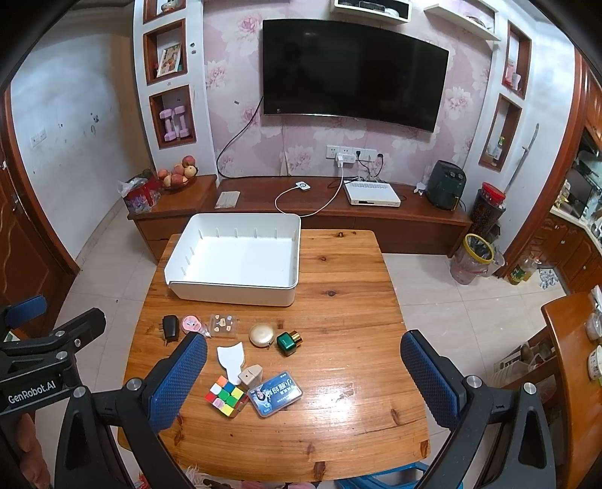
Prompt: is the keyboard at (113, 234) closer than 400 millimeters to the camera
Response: Not visible.

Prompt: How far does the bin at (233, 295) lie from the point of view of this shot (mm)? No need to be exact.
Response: 473

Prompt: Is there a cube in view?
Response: Yep.

